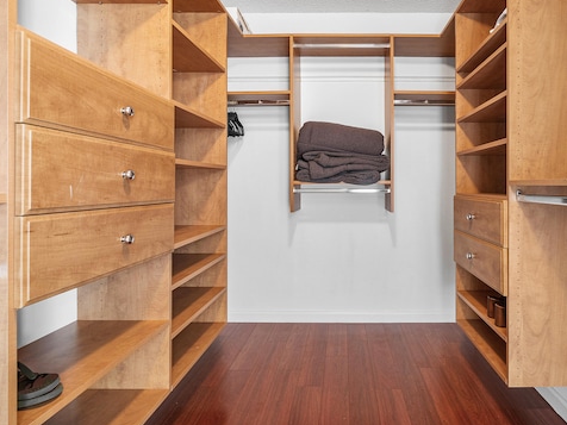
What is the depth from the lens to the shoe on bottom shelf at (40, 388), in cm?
94.3
